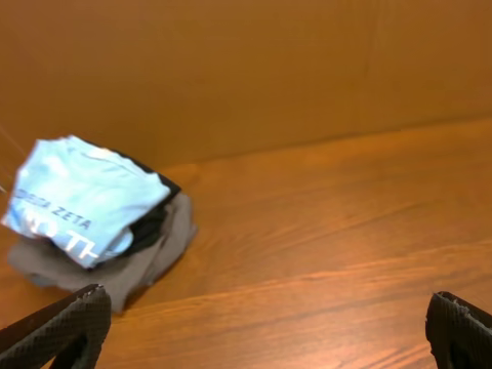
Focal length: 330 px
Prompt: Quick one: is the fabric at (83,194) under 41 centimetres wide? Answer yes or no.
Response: yes

